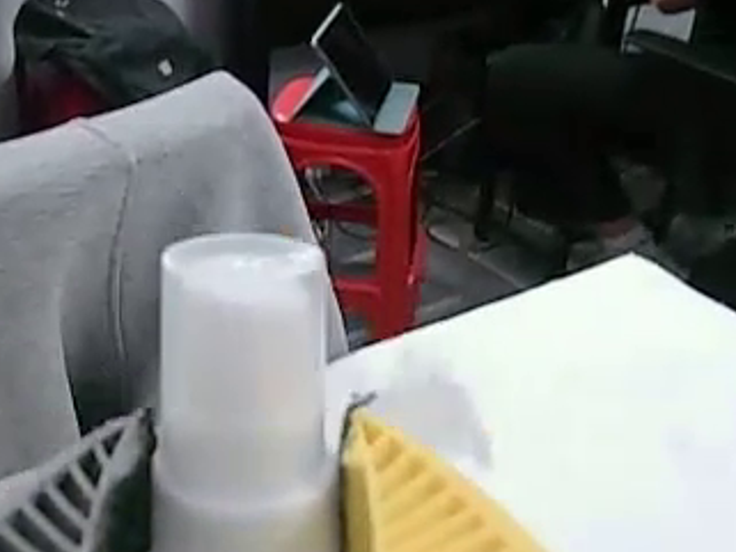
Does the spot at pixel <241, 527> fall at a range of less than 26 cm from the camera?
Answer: yes
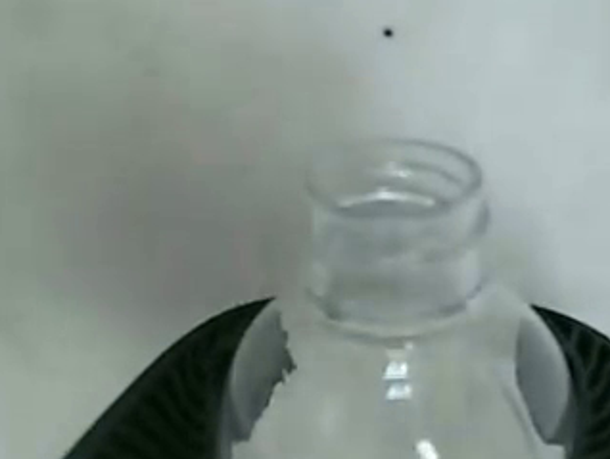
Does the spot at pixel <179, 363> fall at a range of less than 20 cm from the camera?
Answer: yes
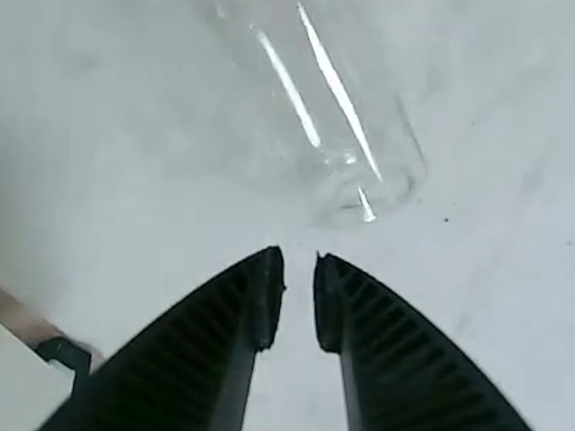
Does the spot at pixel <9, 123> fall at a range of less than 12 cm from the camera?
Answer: no
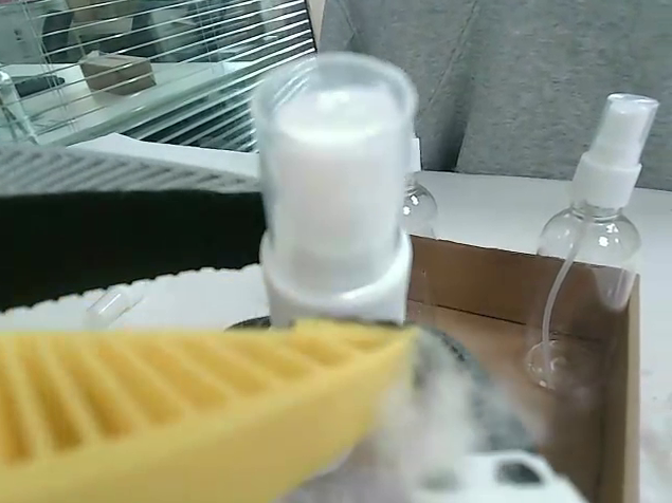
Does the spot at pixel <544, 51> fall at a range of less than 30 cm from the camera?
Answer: no
